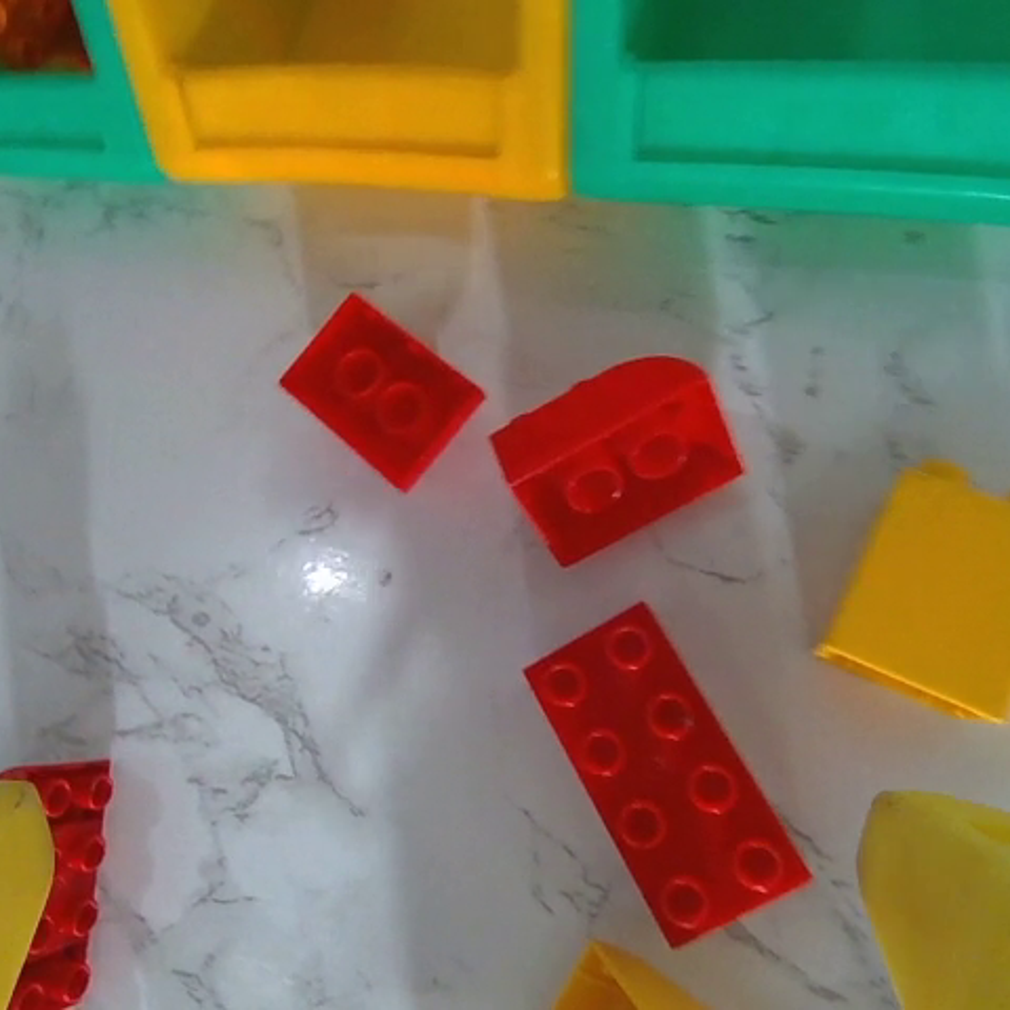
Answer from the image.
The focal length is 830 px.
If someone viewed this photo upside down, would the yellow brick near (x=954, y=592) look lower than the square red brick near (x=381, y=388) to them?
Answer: No.
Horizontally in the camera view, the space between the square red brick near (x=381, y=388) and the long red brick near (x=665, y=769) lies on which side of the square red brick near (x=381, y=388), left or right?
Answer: Right.
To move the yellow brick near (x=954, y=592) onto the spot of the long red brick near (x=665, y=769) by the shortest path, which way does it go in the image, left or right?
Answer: Left.
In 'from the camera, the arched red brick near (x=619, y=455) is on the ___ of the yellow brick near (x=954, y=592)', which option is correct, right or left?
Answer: Left.
